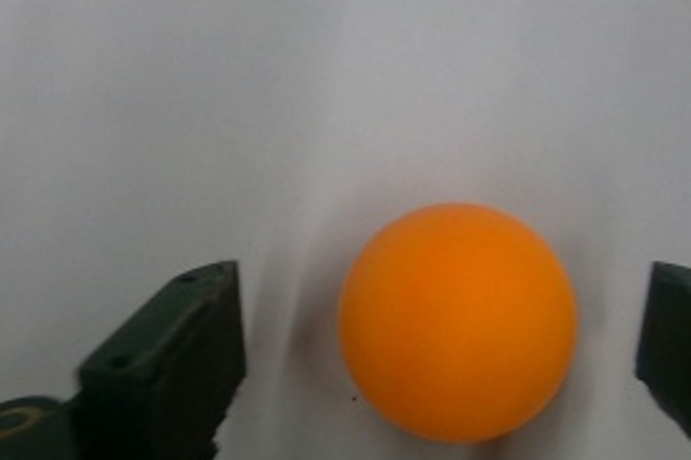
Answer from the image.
Question: Please report the distance between the lens and the orange ball. Measure in inches. A rough figure will do.
Answer: 3 in.

